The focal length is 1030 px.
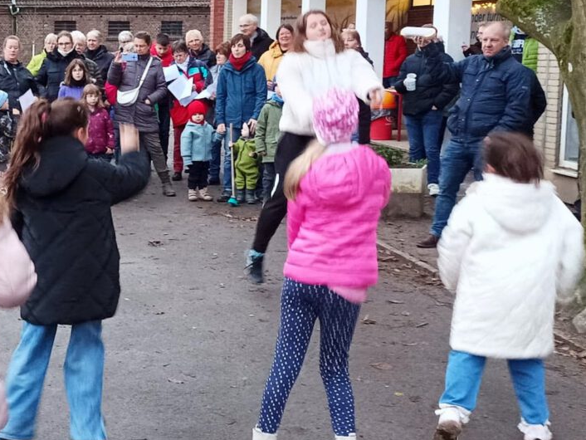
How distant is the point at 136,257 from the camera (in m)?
9.32

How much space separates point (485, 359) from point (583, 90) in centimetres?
264

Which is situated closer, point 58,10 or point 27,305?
point 27,305

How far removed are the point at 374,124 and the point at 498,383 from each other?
12.1m

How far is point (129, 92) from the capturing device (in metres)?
12.3

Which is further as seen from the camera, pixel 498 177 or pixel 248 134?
pixel 248 134

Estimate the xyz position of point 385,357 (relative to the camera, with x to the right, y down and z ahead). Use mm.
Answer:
(576, 856, 6516)

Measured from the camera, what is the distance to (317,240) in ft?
14.2

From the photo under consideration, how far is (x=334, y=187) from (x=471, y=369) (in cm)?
126

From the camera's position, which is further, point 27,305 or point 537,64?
point 537,64

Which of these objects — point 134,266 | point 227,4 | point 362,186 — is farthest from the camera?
point 227,4

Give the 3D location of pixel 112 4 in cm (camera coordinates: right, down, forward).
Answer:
(-731, -873, 4140)

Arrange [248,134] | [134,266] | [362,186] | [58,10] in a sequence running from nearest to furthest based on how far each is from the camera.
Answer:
[362,186] < [134,266] < [248,134] < [58,10]

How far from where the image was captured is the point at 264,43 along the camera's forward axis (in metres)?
13.2

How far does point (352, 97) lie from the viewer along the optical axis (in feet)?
14.8

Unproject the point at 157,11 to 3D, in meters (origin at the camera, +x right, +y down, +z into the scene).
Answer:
(-5.54, -8.53, 41.87)

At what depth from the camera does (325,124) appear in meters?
4.33

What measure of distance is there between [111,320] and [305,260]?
317cm

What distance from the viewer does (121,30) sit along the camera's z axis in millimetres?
41787

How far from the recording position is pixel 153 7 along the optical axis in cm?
4170

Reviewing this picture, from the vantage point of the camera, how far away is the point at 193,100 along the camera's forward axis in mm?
13057

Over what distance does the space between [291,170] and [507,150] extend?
3.50ft

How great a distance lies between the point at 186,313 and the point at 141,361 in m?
1.18
